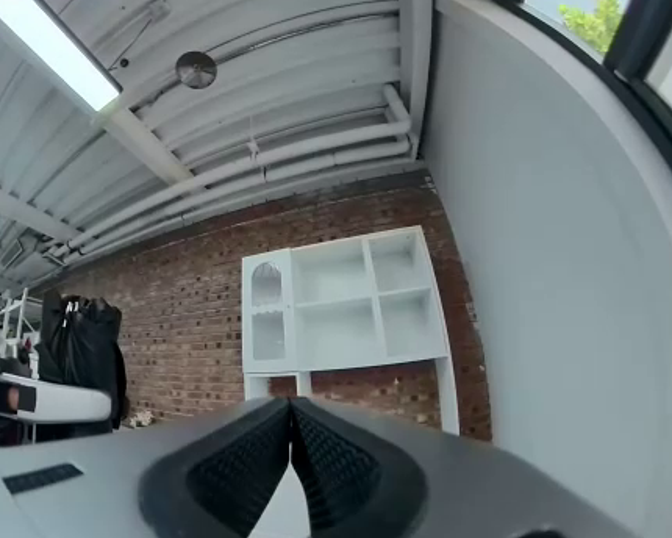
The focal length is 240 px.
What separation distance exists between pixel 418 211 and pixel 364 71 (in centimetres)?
98.3

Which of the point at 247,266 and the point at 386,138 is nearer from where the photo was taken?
the point at 247,266

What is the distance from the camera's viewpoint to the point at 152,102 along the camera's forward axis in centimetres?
111.7

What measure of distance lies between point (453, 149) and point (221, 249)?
1737mm

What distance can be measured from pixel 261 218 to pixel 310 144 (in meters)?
0.69

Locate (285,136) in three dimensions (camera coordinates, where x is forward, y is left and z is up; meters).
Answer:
(1.651, 0.358, 1.013)

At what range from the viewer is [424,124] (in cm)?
156.8

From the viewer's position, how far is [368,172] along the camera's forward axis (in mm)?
1742

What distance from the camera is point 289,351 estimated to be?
3.489 feet

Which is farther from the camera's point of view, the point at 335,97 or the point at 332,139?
the point at 335,97

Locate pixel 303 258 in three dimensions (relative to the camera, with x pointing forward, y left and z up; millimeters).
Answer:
(1361, 185, 60)

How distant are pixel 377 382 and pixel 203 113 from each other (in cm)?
207.7

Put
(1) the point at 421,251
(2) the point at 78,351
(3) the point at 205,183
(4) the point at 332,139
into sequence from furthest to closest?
(3) the point at 205,183 > (4) the point at 332,139 > (1) the point at 421,251 > (2) the point at 78,351

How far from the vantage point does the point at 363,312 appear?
4.363ft

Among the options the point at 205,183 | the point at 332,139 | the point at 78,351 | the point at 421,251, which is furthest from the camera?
the point at 205,183

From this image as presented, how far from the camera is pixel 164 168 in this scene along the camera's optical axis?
146.9 cm

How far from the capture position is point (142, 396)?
1348 millimetres

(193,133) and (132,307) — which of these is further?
(132,307)

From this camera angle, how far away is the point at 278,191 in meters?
1.76

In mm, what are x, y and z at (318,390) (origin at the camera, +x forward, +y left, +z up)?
(1276, 89, -708)

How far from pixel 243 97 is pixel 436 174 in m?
1.41

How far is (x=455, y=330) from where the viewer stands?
130.6 centimetres

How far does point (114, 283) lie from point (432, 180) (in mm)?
3073
